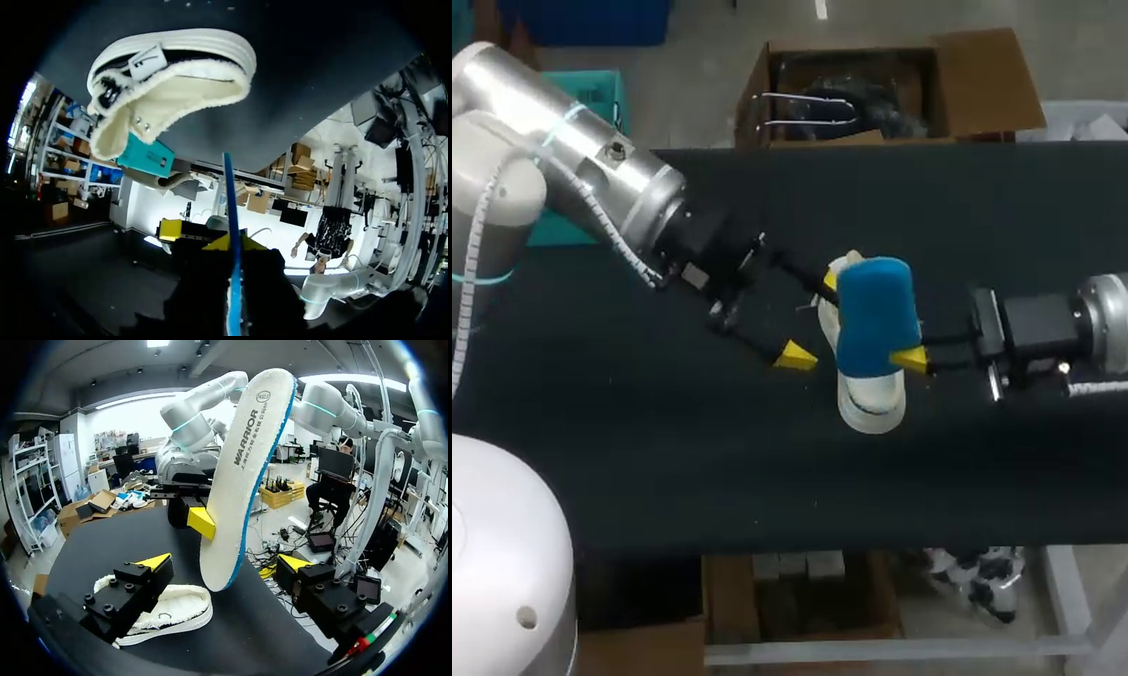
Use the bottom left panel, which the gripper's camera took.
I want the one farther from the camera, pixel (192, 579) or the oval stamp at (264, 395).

Pixel (192, 579) is more distant.

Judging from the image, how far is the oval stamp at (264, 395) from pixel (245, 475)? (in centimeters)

7.1 centimeters or so.

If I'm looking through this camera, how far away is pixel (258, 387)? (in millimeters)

The depth is 98 millimeters.

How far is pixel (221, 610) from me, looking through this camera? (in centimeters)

Somewhere near 22.4 centimeters.

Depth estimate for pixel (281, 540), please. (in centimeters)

152.2 centimeters.

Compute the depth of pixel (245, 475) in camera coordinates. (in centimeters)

It's roughly 11.5 centimeters from the lens.

